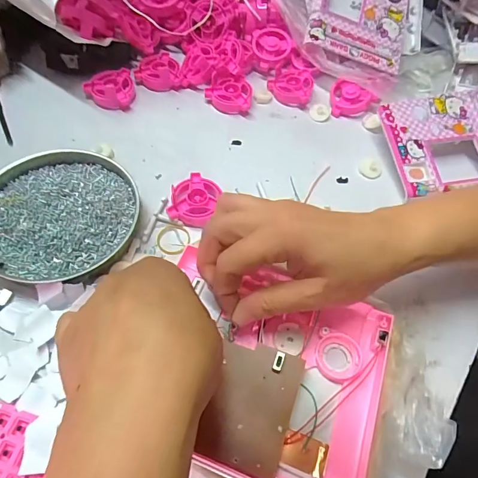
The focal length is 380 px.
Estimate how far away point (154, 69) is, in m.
0.446
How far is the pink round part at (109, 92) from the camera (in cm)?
43.2
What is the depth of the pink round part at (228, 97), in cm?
44.1
